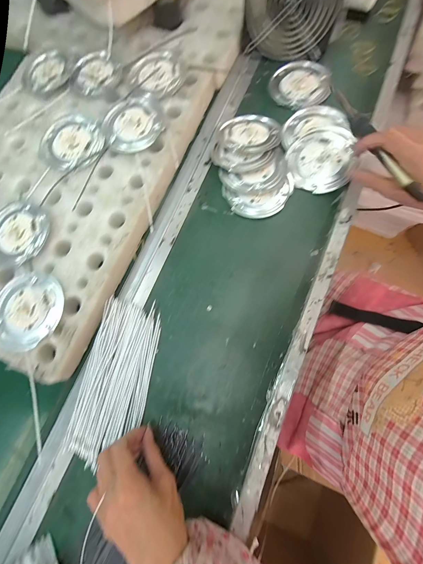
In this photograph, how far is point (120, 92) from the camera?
40.1 cm

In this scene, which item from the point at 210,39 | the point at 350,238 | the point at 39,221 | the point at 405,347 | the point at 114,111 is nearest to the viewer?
the point at 405,347

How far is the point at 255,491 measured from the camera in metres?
0.260

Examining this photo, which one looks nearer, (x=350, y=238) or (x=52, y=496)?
(x=52, y=496)

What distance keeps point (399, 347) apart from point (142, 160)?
442mm

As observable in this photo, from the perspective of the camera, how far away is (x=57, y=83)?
1.366ft

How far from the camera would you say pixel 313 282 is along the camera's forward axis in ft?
1.044

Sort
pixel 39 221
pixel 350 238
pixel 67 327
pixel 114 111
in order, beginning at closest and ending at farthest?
pixel 67 327
pixel 39 221
pixel 114 111
pixel 350 238

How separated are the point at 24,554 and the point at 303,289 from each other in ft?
1.573

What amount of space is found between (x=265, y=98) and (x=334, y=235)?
0.921 ft

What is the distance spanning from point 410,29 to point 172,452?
800mm

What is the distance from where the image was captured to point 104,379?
305 millimetres

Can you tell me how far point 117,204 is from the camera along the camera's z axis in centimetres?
34.7

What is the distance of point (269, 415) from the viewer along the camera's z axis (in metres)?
0.279

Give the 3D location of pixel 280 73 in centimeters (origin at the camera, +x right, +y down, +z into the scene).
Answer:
(12.7, -38.3, 42.5)

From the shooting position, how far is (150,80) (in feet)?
1.296

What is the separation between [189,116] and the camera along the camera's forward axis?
1.248 feet

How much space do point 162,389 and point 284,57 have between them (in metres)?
0.608

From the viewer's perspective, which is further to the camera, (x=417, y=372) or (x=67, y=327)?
(x=67, y=327)

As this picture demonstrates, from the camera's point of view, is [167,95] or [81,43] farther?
[81,43]

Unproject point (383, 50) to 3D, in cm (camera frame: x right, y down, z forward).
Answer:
(30.7, -41.1, 41.1)

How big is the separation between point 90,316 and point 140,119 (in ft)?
1.058

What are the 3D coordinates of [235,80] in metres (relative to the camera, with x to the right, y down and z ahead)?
(0.042, -0.354, 0.404)
